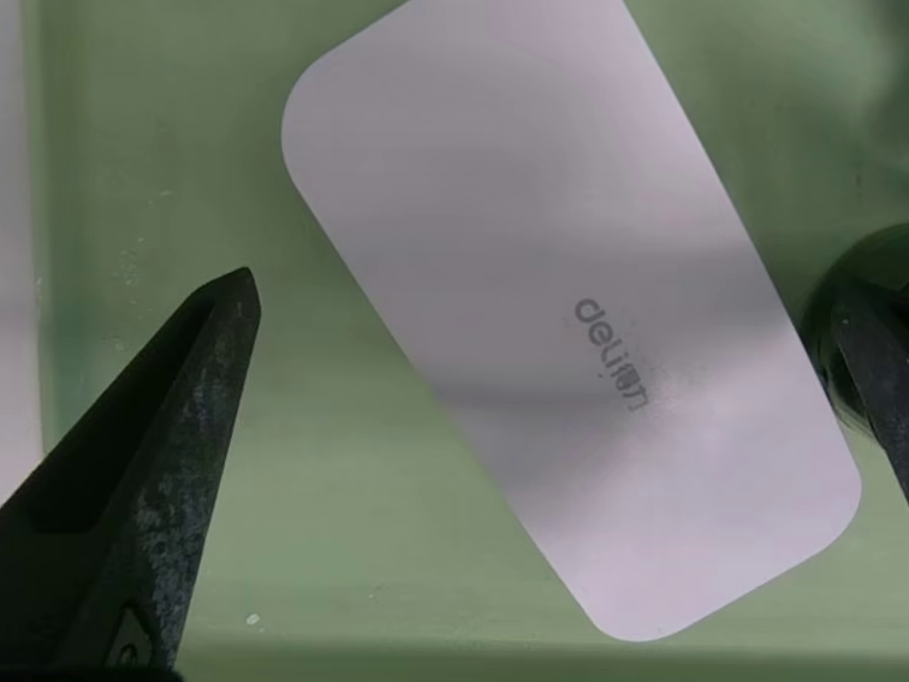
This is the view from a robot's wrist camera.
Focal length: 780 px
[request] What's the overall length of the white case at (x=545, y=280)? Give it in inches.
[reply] 5.0
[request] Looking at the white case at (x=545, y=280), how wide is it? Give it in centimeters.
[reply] 6.0
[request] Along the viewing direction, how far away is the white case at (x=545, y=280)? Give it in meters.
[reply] 0.130
